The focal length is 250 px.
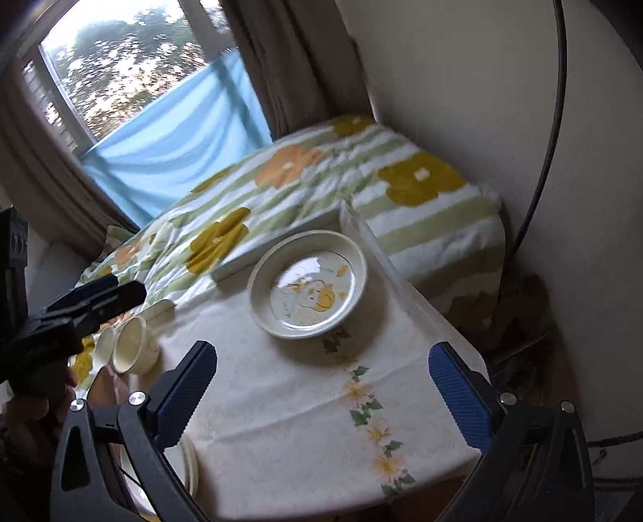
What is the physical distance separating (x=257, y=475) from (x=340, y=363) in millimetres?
180

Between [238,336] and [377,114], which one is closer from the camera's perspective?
[238,336]

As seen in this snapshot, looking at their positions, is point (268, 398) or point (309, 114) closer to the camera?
point (268, 398)

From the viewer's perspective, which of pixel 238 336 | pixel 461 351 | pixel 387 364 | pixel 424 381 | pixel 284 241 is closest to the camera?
pixel 461 351

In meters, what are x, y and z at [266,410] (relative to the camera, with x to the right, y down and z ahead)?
(-0.069, 0.184, 0.266)

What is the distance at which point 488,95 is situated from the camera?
0.458m

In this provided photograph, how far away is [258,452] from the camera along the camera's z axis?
0.758ft

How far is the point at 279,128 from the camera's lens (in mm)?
1188

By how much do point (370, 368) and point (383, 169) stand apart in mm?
671

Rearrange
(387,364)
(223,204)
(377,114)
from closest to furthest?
(387,364) < (223,204) < (377,114)

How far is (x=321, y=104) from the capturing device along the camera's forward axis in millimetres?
1171

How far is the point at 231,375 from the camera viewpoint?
311mm

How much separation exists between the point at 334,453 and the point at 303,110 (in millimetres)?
1379

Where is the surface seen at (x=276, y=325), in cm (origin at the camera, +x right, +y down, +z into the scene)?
(-6.2, 8.8, 33.4)

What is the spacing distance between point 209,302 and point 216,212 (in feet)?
2.069

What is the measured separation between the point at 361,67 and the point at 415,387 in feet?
4.416

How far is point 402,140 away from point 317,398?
2.921 ft

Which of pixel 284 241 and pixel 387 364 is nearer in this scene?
pixel 387 364

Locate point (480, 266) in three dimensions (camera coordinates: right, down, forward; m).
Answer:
(0.404, 0.009, 0.548)

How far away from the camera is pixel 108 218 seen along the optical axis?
1.160 meters

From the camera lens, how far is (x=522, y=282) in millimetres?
610

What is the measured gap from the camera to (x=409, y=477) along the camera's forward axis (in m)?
0.170

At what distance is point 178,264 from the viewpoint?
31.98 inches
